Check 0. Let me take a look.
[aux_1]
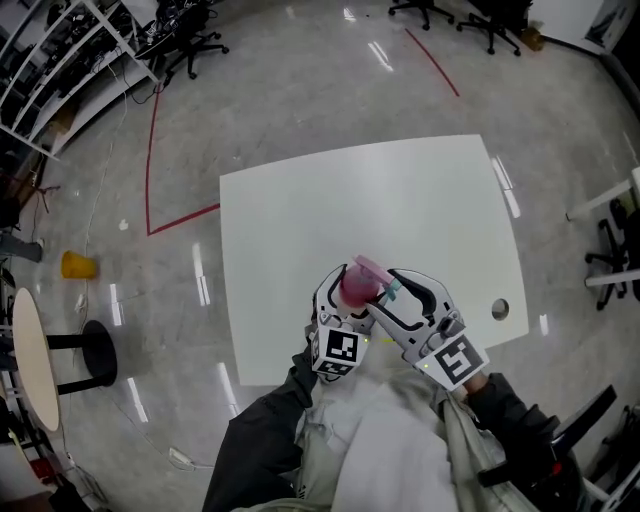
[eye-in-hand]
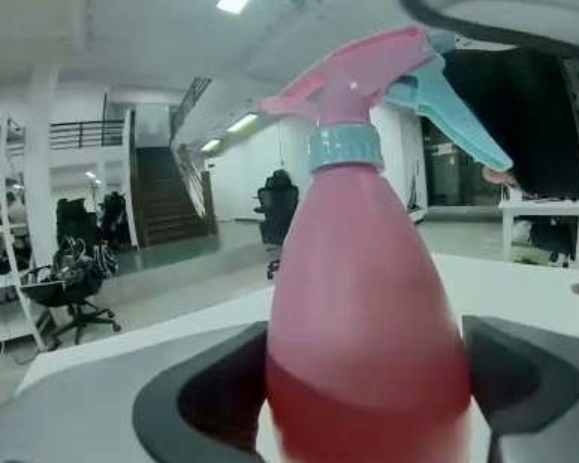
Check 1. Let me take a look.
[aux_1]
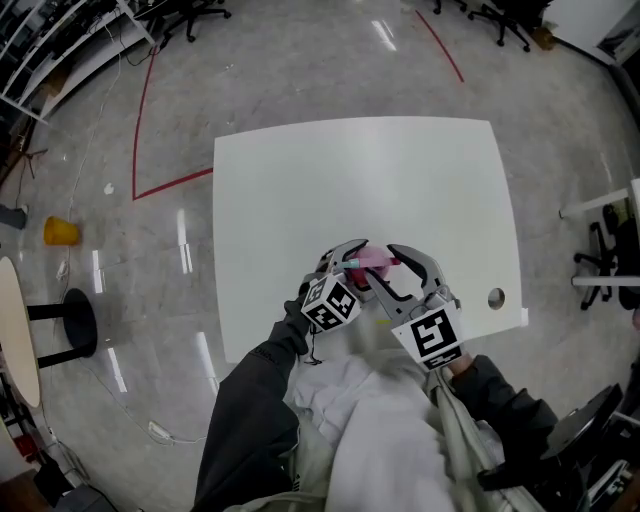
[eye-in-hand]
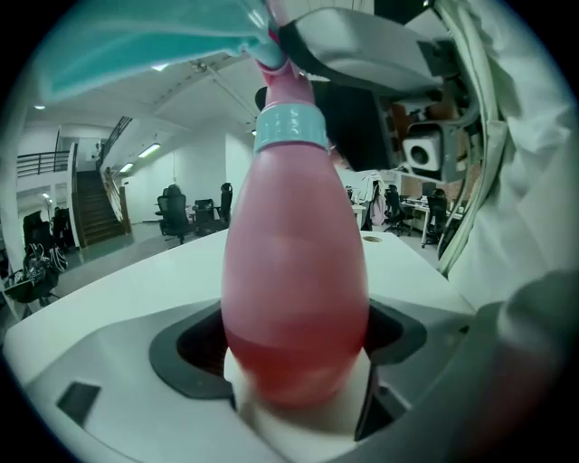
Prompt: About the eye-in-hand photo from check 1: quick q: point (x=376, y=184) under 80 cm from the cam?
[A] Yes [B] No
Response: B

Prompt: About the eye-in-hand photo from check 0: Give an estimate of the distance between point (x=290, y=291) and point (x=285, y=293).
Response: 0.3 cm

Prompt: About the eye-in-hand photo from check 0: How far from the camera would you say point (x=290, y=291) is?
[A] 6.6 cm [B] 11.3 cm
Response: A

